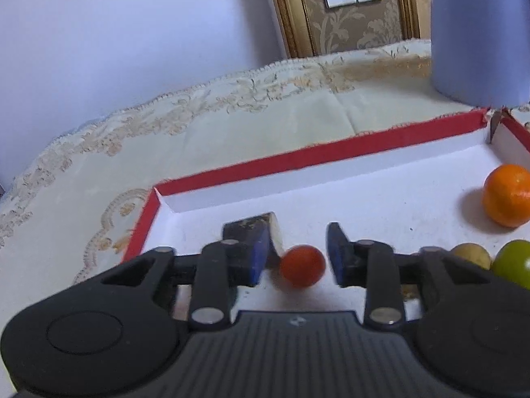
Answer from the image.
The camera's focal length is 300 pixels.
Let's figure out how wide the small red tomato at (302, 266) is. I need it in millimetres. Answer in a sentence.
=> Width-wise, the small red tomato at (302, 266) comes in at 27 mm.
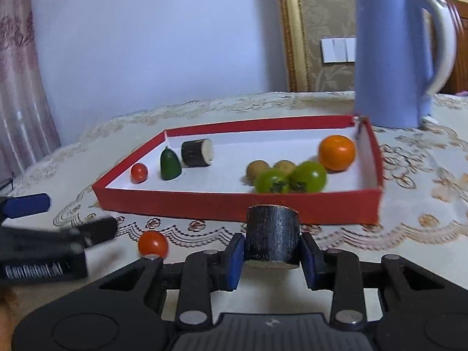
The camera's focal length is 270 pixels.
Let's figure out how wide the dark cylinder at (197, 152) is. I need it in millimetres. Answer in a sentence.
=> Width-wise, the dark cylinder at (197, 152) comes in at 43 mm.
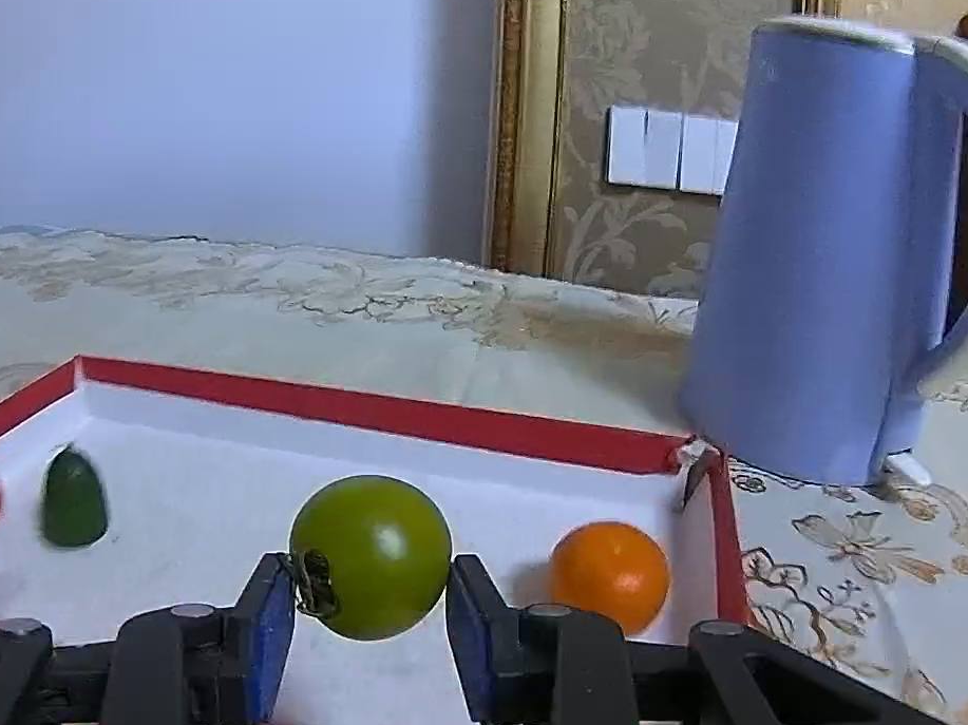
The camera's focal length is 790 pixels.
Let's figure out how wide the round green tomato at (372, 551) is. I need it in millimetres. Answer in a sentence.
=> Width-wise, the round green tomato at (372, 551) comes in at 28 mm.
